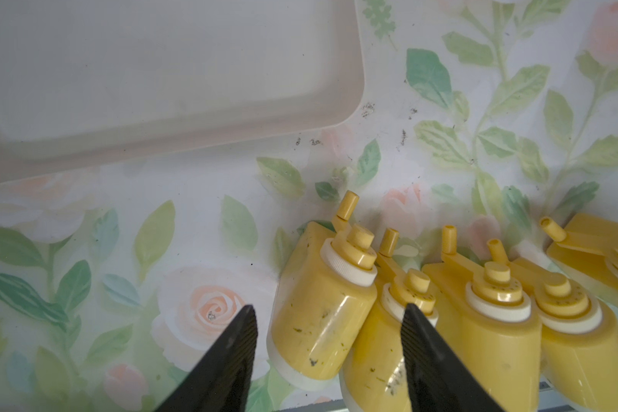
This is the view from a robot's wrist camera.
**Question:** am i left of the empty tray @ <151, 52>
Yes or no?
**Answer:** no

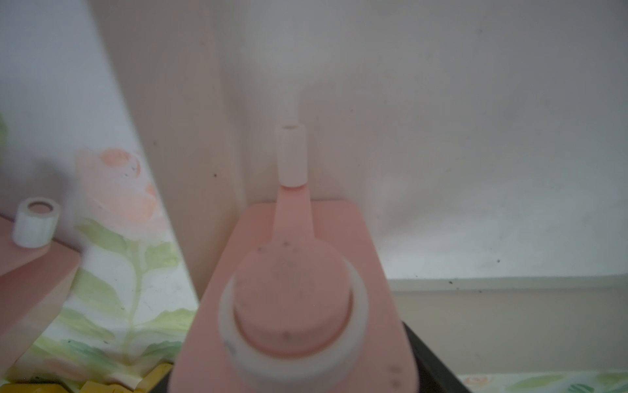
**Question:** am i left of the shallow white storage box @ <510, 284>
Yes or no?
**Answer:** yes

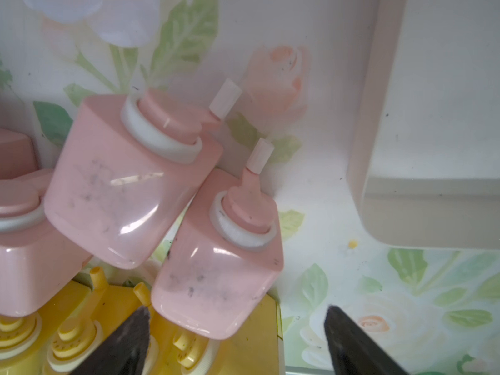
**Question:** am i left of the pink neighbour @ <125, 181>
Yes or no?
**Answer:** no

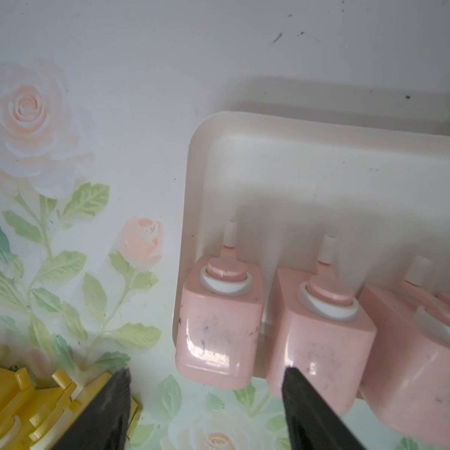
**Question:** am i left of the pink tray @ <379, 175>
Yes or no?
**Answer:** yes

